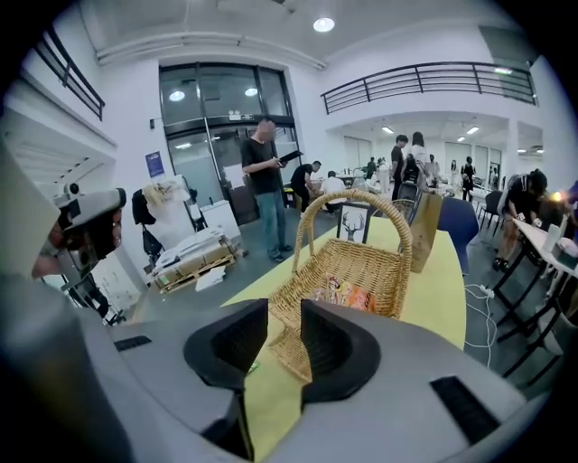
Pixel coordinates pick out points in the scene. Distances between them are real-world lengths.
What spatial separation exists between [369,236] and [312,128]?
425.3cm

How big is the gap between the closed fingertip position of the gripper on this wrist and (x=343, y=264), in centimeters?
18.8

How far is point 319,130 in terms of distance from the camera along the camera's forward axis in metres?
3.66

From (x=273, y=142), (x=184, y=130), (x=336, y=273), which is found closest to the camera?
(x=336, y=273)

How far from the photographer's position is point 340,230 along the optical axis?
0.63 metres

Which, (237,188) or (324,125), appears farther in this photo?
(324,125)

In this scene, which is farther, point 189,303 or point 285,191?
point 285,191

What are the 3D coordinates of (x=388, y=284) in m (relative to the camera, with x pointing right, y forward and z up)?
(0.165, 0.184, -0.084)

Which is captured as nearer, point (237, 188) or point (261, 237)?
point (261, 237)

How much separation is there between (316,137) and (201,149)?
3.24 metres

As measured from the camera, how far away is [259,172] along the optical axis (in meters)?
1.41

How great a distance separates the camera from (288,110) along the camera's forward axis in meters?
3.23

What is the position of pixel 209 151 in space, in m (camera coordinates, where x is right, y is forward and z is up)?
(-1.715, 2.523, 1.797)

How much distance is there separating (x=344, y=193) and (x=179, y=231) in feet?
10.57

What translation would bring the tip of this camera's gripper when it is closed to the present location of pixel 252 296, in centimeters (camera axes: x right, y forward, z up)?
(-11.5, 34.9, -17.3)

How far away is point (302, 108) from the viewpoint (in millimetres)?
3135

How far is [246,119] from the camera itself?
8.650 feet

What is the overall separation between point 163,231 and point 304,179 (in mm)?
3027

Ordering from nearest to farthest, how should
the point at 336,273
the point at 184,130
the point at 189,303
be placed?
the point at 336,273 < the point at 189,303 < the point at 184,130

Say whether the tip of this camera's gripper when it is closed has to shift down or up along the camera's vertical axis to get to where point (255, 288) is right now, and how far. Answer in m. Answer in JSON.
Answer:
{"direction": "down", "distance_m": 0.158}

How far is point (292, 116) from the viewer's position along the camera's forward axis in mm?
3290

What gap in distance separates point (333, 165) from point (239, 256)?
4.33m

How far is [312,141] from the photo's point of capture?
362.3cm

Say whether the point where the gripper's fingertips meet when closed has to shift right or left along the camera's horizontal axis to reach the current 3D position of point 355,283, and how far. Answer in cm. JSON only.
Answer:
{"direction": "right", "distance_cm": 12.5}

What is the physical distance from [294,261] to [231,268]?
75.42 inches

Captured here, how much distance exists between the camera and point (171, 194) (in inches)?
77.02

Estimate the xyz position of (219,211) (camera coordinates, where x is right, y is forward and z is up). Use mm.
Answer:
(-1366, 2615, 442)
